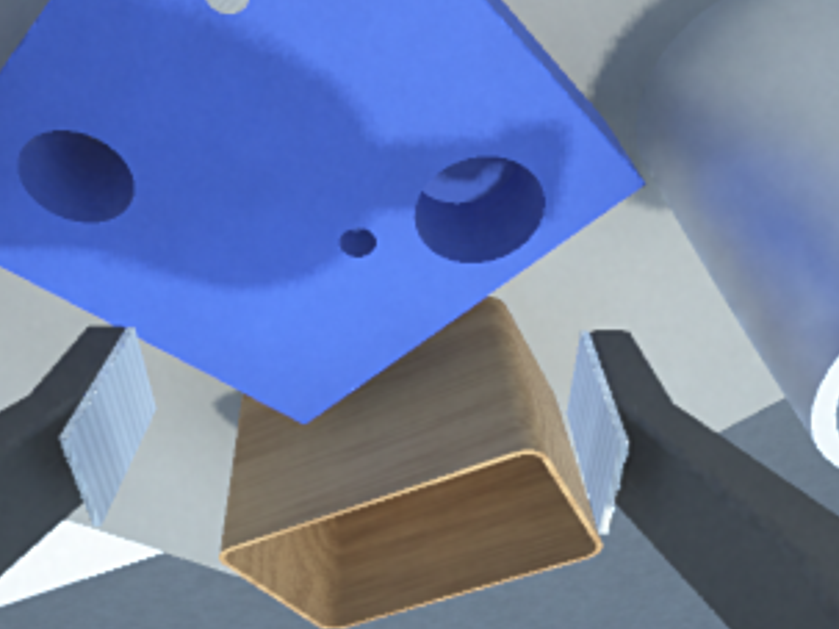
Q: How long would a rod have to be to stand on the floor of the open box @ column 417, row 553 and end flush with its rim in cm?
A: 6.1
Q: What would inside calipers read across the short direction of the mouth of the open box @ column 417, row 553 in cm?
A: 7.0
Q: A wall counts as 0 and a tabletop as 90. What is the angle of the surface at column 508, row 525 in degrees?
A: 0
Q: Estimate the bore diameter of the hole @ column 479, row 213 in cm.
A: 3.3
